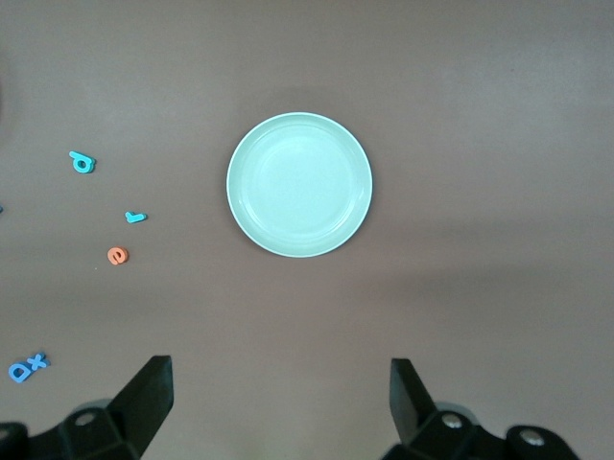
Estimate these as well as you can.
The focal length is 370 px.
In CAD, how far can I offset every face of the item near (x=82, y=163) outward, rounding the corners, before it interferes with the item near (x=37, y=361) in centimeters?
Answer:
about 29.9 cm
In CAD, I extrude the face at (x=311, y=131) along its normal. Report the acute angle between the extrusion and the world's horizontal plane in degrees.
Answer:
about 67°
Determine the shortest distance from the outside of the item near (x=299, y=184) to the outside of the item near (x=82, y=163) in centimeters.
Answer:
about 19.1 cm
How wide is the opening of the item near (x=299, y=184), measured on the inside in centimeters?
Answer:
about 18.7 cm
